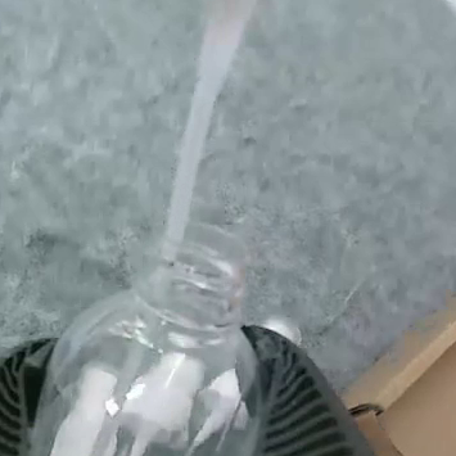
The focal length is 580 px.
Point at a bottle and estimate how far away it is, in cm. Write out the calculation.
Position in the image: (147, 425)
Opposite edges: (44, 388), (260, 388)
Size in pixels = 260 - 44 = 216 px
True size: about 4.3 cm
Distance from the camera = focal length * true size / size in pixels = 580 * 4.3 / 216 = 11.5 cm
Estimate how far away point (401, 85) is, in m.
0.35
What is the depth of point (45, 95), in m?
0.26
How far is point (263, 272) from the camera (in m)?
0.25
